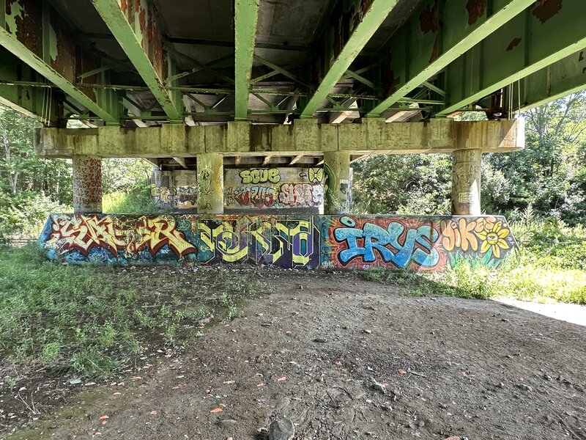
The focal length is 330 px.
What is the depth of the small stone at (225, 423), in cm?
279.9
